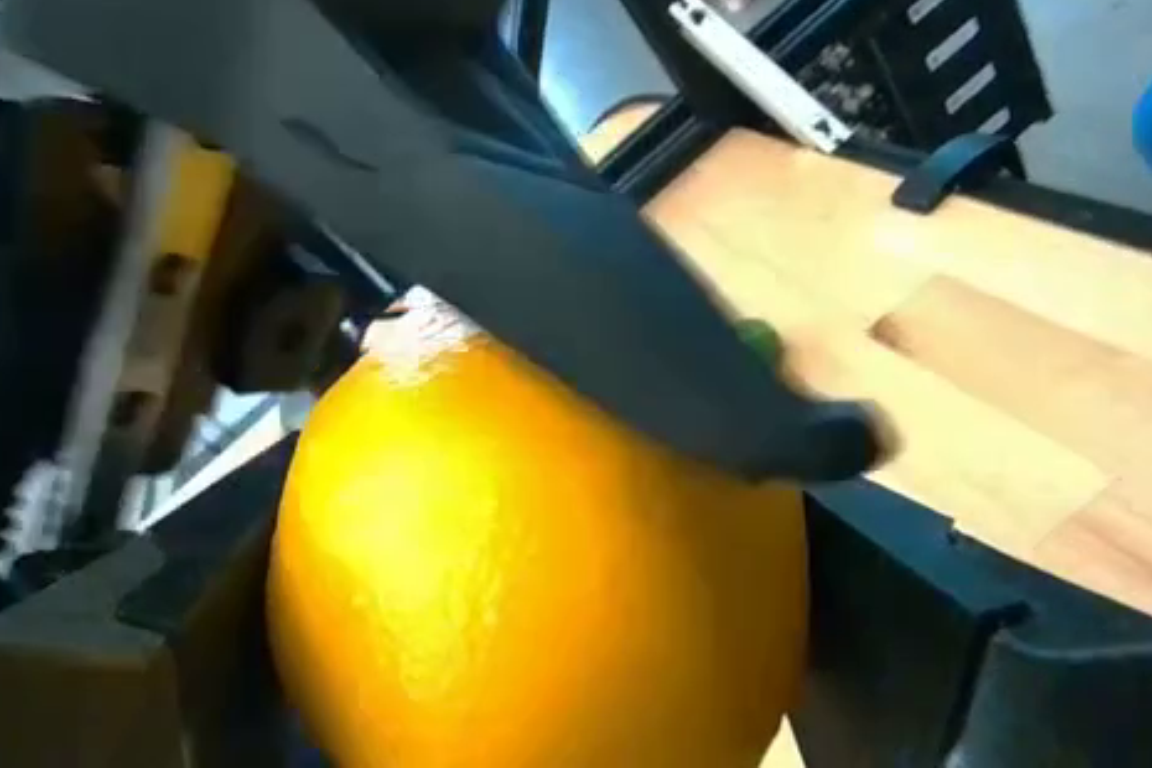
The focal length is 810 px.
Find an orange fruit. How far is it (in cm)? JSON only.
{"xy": [538, 580], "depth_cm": 6.1}
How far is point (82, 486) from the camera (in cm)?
11.2
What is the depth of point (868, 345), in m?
0.390
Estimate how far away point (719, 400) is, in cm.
6.2
